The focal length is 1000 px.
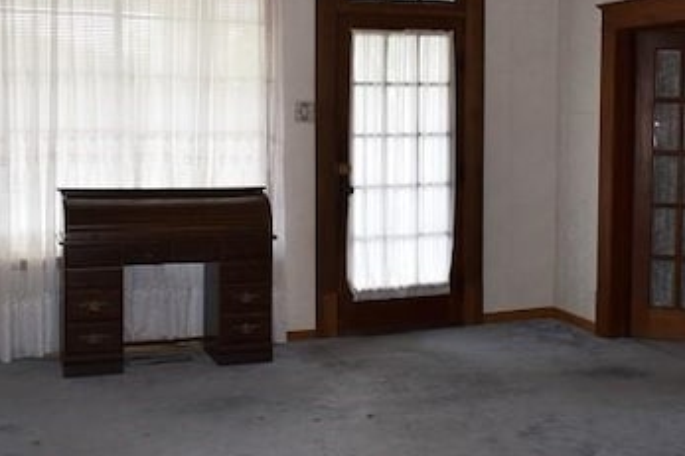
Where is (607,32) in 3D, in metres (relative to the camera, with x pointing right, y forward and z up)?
(1.64, 6.08, 1.21)

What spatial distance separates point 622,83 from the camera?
238 inches

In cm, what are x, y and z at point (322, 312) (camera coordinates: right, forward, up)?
(-12, 626, -52)

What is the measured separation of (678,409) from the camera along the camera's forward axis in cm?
471

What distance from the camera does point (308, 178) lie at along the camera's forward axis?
6161 mm

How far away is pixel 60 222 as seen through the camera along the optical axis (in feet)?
18.7

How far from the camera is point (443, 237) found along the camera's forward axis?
21.1ft

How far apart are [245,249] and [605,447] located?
2.25 m

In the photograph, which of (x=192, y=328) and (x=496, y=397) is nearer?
(x=496, y=397)

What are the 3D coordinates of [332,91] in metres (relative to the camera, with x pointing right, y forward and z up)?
(-0.06, 6.12, 0.84)

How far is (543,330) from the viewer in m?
6.43

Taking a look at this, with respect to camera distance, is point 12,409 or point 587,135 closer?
point 12,409

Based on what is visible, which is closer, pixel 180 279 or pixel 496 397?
pixel 496 397

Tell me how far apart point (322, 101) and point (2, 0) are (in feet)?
6.18

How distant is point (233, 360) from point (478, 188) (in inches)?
78.4

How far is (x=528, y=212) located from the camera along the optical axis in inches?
263

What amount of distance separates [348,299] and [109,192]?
1631 mm

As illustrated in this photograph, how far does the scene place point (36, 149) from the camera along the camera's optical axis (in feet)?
18.3

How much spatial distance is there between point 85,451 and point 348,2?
124 inches

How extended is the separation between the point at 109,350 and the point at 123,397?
463 mm

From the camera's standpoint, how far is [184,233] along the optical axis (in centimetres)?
540
